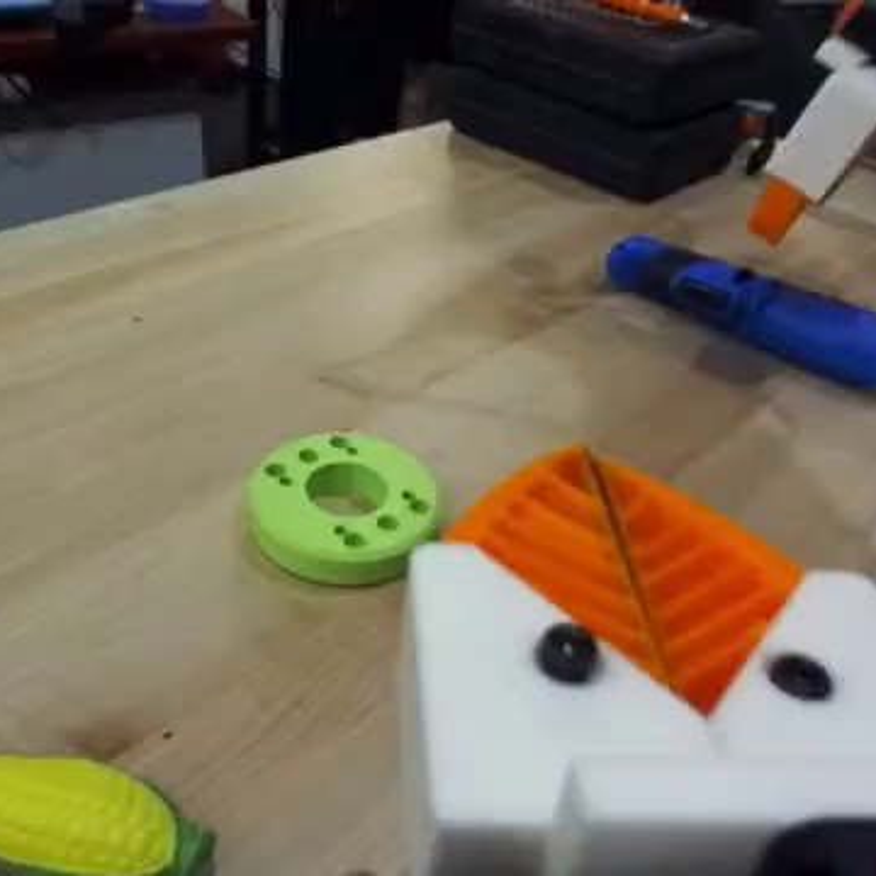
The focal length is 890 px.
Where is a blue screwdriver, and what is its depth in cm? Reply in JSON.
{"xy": [840, 339], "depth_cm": 54.0}
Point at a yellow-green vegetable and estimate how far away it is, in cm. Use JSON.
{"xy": [62, 816], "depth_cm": 26.6}
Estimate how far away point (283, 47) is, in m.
2.26
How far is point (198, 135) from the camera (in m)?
1.64
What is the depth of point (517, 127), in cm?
82.3
